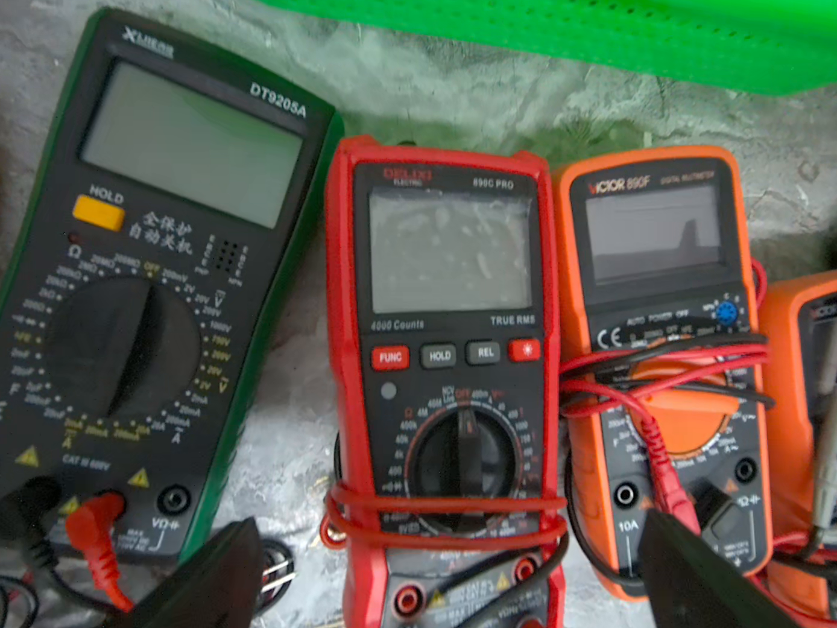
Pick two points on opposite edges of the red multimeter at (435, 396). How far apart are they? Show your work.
Physical size ≈ 7.0 cm
Endpoints: (338, 397), (556, 395)
Apparent size = sqrt((556 - 338)^2 + (397 - 395)^2) = 218 px
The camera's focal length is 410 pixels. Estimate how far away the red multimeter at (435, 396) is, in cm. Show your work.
Distance = focal length * physical size / apparent size = 410 * 7.0 / 218 = 13.2 cm
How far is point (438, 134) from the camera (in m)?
0.185
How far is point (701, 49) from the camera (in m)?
0.167
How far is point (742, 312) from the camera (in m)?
0.162
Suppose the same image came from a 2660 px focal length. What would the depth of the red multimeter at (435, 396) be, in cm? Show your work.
Distance = focal length * physical size / apparent size = 2660 * 7.0 / 218 = 85.4 cm
